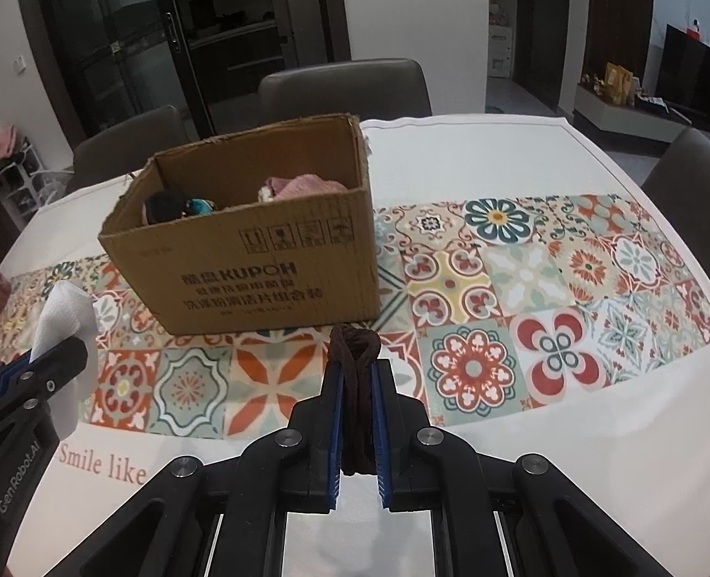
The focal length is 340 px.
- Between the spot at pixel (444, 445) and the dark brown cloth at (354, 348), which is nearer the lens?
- The spot at pixel (444, 445).
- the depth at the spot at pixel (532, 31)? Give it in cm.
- 234.2cm.
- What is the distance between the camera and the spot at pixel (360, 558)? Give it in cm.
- 20.1cm.
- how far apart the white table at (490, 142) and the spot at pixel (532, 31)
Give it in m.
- 3.247m.
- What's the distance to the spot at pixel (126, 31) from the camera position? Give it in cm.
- 99.5cm.
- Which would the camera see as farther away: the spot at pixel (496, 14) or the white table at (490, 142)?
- The spot at pixel (496, 14).
